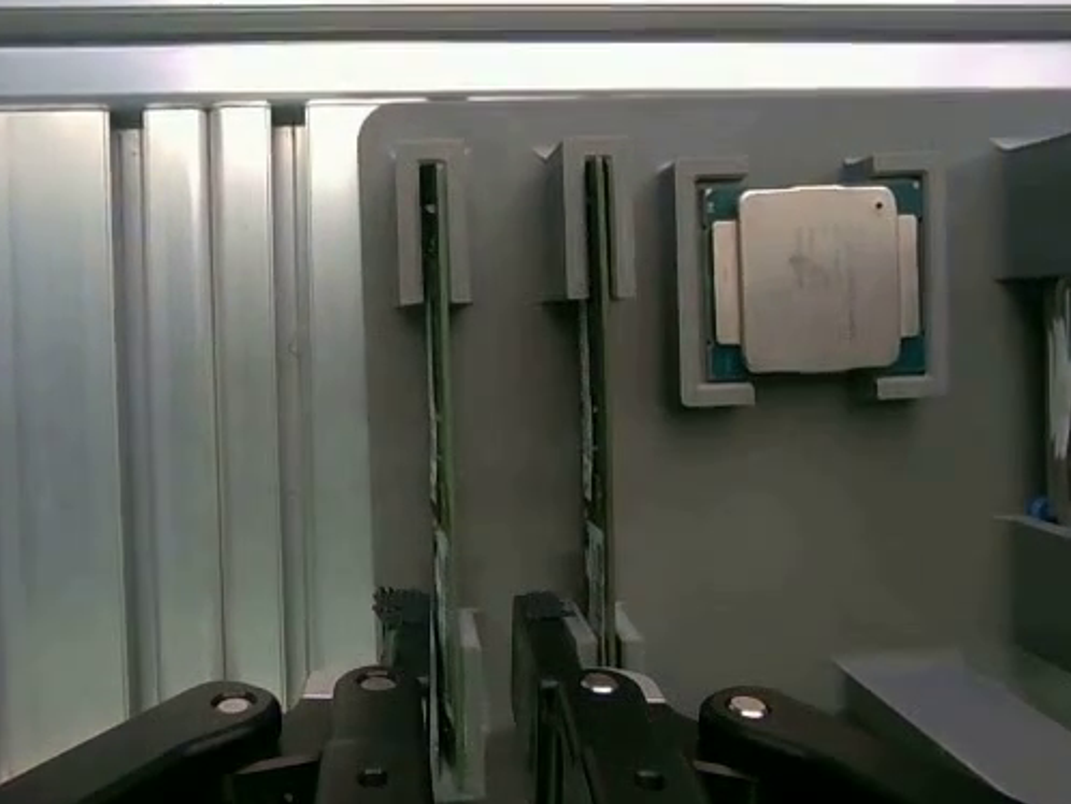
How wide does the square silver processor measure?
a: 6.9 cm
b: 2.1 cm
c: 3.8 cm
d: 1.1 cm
c
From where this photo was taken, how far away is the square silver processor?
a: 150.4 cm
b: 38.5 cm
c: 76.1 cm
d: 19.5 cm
d
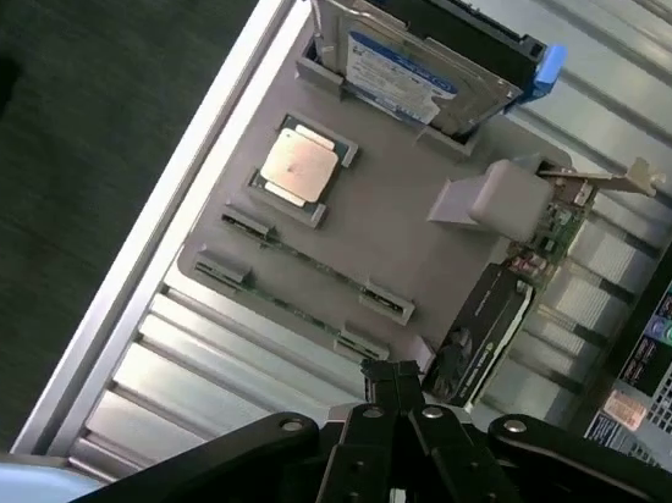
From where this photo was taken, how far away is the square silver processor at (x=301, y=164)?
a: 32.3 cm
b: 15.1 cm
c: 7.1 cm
a
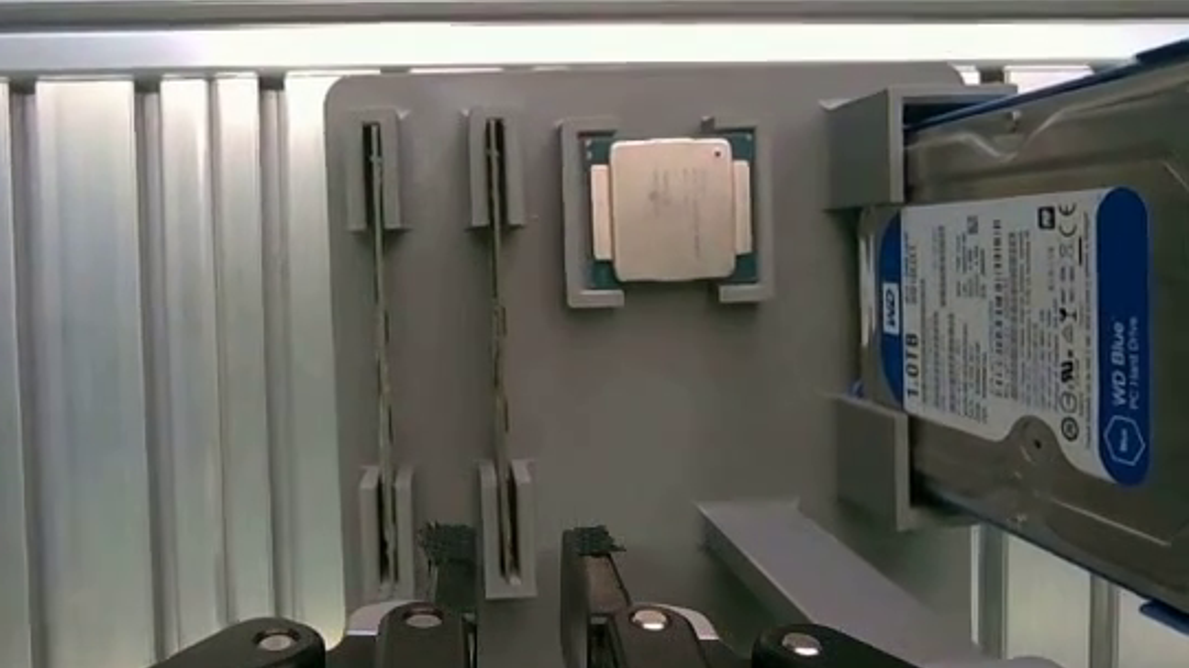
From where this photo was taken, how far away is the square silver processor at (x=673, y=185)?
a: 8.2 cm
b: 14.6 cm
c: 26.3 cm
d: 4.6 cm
c
